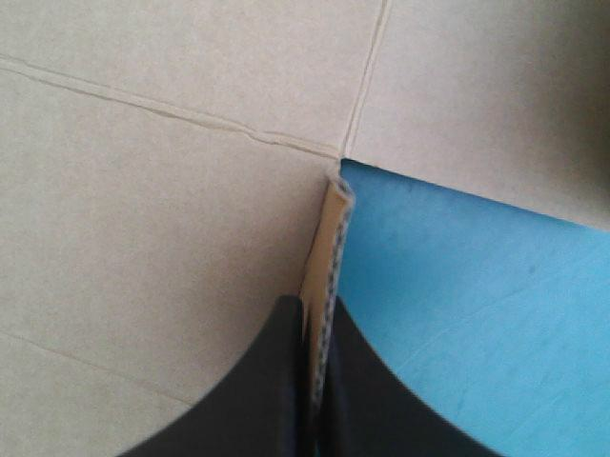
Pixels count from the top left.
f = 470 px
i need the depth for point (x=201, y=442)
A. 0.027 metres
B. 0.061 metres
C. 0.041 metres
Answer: B.
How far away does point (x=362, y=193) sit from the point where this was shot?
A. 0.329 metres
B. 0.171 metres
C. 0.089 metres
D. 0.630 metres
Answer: B.
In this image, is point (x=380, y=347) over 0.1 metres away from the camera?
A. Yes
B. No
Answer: A.
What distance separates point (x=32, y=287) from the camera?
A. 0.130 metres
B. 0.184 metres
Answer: B.
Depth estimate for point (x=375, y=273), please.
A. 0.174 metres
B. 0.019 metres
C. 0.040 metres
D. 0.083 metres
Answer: A.
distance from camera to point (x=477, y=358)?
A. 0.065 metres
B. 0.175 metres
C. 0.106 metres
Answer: B.
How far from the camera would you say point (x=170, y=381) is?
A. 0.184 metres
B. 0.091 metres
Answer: A.
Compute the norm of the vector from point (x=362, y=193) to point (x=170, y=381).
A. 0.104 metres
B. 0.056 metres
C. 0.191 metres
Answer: A.
